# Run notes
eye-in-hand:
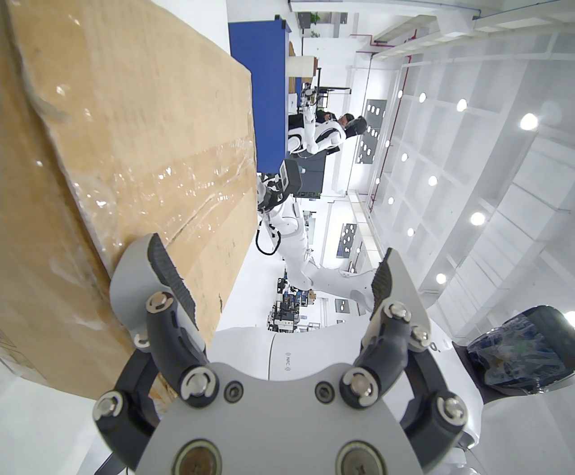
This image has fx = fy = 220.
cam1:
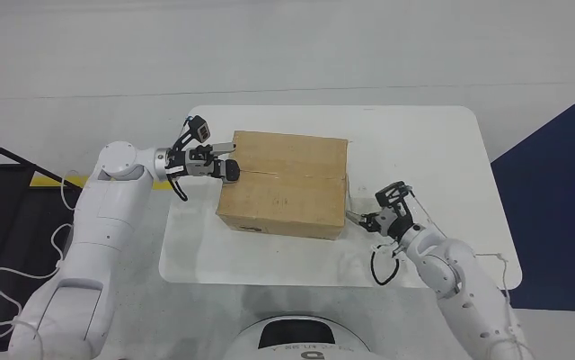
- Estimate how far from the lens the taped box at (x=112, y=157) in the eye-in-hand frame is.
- 8 centimetres
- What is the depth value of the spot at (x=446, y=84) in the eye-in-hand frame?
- 495 centimetres
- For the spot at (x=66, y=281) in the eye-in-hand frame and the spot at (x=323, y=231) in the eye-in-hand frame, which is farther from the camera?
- the spot at (x=323, y=231) in the eye-in-hand frame
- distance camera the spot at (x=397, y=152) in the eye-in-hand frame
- 669 centimetres
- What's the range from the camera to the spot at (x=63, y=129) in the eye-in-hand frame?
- 6 centimetres
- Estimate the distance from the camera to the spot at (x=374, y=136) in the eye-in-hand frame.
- 731 centimetres
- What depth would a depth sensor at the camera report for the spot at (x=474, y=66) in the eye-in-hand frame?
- 422 centimetres
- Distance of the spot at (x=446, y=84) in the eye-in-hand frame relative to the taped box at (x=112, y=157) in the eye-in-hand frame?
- 753 centimetres
